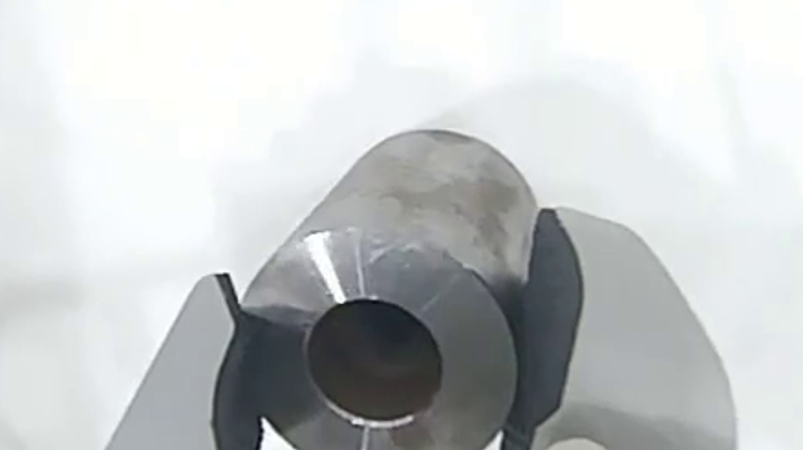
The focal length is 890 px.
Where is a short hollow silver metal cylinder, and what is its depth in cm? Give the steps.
Pixel: (390, 348)
Edges: (247, 284), (508, 318)
Span in pixels = sqrt((508 - 247)^2 + (318 - 284)^2) = 263 px
Physical span: about 3.3 cm
Depth = focal length * physical span / span in pixels = 890 * 3.3 / 263 = 11.2 cm
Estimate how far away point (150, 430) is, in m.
0.10
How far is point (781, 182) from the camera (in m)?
0.15
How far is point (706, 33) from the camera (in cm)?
13.9
